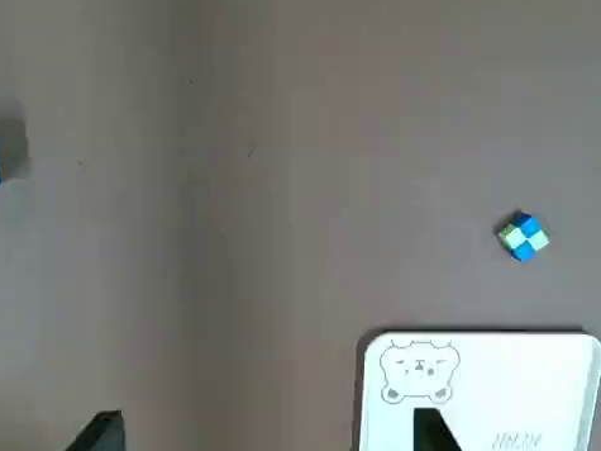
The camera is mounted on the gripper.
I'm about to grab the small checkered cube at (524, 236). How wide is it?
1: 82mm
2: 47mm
2

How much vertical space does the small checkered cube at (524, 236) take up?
17mm

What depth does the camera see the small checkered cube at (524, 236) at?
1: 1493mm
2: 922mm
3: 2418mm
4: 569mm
4

